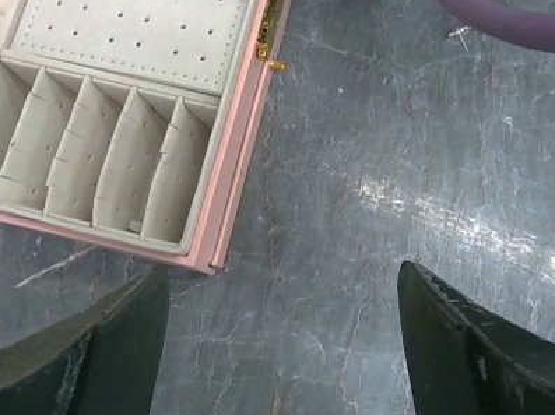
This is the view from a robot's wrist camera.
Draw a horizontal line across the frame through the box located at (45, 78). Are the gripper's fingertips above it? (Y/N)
N
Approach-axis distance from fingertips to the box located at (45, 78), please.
about 10.9 cm
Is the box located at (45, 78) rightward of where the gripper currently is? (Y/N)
N
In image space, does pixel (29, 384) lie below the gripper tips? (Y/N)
Y
